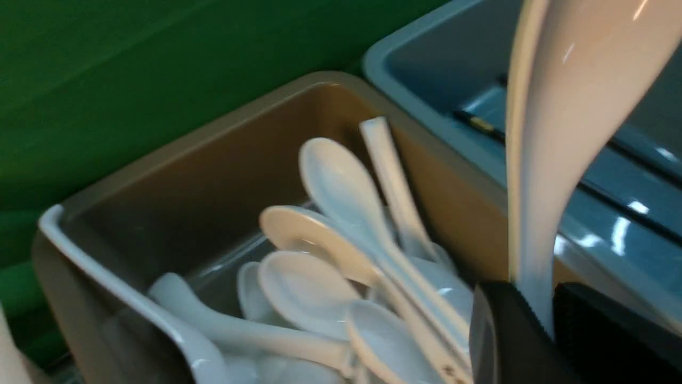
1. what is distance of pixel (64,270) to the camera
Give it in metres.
0.250 m
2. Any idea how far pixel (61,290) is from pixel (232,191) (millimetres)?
121 mm
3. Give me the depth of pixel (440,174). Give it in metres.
0.279 m
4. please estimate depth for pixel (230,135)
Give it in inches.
12.1 in
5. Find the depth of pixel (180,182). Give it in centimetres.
30.5 cm
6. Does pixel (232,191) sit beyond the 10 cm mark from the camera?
Yes
